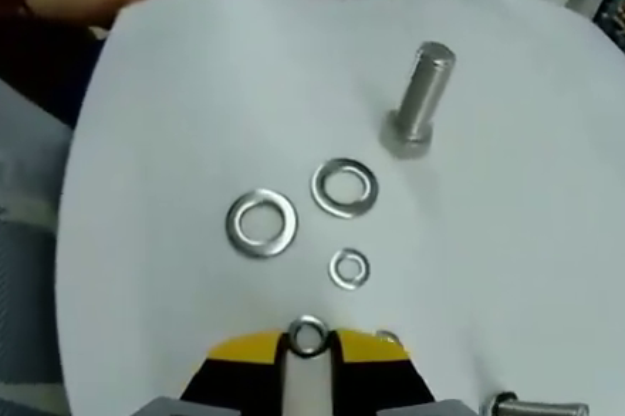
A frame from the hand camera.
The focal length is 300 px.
Please work out how wide the apparently small washer near [347, 254] is.
Answer: 0.8 inches
The apparently small washer near [347, 254] is how far from the camera?
Answer: 5.6 inches
How far should the jaws open to grab the shiny steel washer near [259, 198]?
Answer: 1.4 inches
Please report the distance between the lens and the shiny steel washer near [259, 198].
Answer: 6.2 inches
